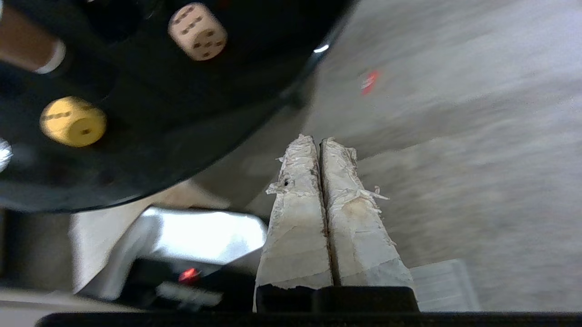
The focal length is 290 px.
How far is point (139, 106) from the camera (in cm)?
42.0
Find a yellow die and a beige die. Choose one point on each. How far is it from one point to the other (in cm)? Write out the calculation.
Yellow die: at (72, 121), depth ≈ 37.6 cm
Beige die: at (198, 30), depth ≈ 34.9 cm
Offset across the image ≈ 20.0 cm
Depth offset = 37.6 - 34.9 = 2.7 cm
Distance = √(offset across the image² + depth offset²) = √(20.0² + 2.7²) = 20.2 cm
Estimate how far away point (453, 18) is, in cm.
75.1
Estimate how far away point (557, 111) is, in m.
0.642
